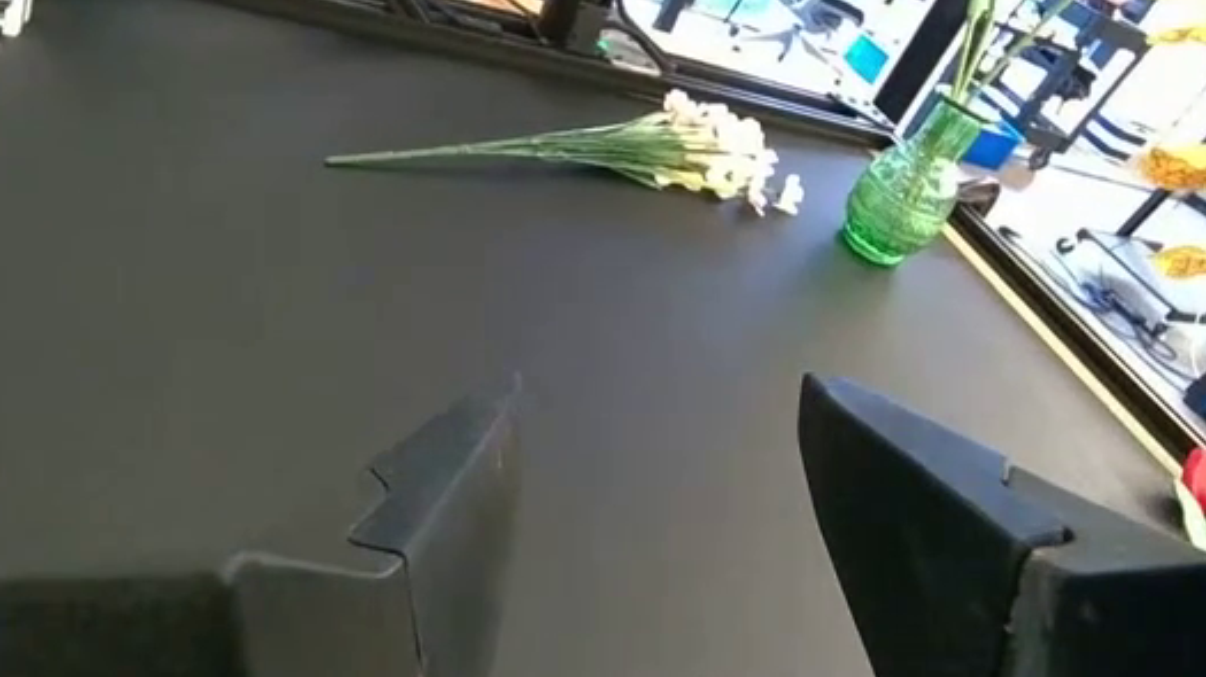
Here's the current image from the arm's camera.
Looking at the gripper camera image, is the vase wider than 11 centimeters? no
If the camera stays put, does the vase need to go right or left to end up horizontally centred? left
